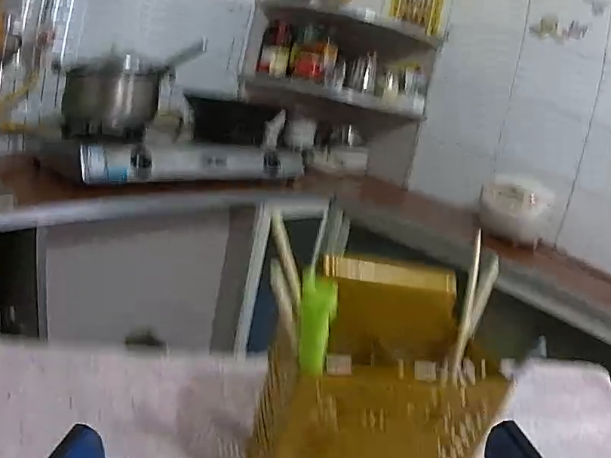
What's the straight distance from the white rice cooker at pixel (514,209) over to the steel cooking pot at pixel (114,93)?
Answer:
Roughly 1.134 meters.
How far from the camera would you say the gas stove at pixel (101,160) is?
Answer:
Roughly 0.875 meters.
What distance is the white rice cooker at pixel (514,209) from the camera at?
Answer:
Roughly 1.260 meters.
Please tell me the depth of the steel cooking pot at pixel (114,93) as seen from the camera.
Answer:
Roughly 0.941 meters.
